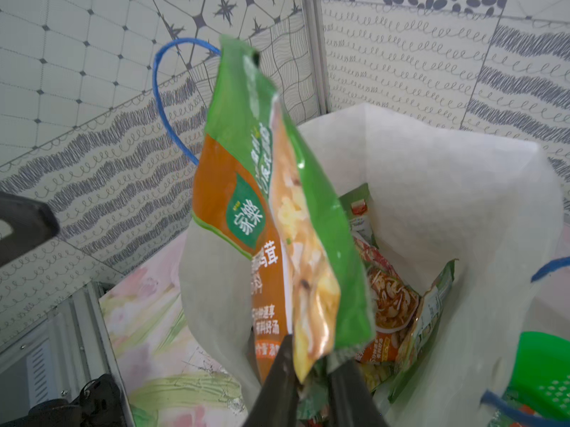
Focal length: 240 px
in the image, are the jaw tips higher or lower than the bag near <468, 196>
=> lower
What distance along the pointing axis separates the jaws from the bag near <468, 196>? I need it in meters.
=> 0.170
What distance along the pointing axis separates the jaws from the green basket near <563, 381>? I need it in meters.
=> 0.097
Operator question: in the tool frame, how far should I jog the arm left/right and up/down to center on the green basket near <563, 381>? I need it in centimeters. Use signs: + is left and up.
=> -28.1, -19.1
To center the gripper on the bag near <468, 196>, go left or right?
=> right
